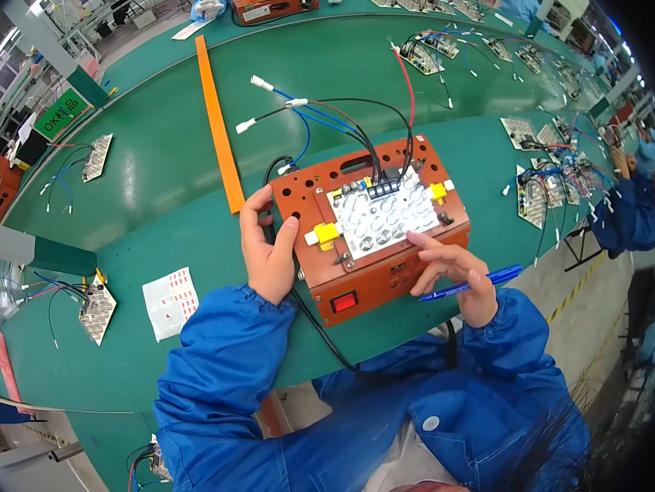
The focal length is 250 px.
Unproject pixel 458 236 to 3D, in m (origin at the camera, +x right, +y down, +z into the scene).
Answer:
(0.194, -0.014, 0.338)

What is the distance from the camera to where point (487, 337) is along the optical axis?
266 millimetres

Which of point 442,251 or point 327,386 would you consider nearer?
point 442,251

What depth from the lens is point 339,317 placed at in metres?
0.344

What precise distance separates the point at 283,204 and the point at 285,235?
4.6 centimetres

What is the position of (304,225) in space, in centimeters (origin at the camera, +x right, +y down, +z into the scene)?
(-2.8, -2.5, 31.1)

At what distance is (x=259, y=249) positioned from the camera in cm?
29.7

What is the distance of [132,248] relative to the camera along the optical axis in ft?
1.216

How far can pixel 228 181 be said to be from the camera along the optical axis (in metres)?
0.387

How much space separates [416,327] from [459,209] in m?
0.195

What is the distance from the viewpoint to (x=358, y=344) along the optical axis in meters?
0.362

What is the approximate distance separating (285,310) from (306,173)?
7.21 inches

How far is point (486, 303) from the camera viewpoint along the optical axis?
24.4 cm

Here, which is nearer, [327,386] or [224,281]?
[224,281]

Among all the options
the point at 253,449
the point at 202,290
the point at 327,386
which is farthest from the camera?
the point at 327,386

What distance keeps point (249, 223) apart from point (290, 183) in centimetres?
7.6

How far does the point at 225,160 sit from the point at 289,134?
0.125 m

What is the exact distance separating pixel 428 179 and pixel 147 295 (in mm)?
494

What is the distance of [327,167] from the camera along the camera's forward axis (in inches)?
13.15

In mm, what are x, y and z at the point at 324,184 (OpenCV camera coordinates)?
(-3, -79, 318)

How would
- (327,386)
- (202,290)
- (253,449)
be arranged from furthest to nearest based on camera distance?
(327,386) → (202,290) → (253,449)

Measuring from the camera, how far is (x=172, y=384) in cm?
25.4
